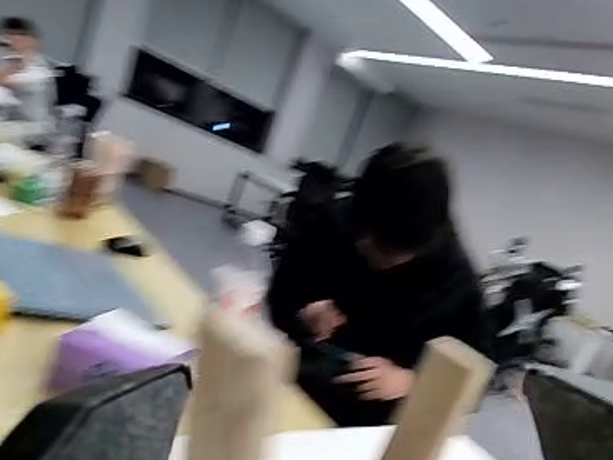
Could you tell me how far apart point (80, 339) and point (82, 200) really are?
698 mm

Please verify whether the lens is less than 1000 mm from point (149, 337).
yes

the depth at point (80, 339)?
535 mm

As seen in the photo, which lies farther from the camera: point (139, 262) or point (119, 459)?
point (139, 262)

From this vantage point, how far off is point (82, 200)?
1166 mm

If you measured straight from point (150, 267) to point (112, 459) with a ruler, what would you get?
1009 mm

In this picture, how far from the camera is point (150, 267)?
1036 mm

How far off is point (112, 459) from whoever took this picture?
68 mm

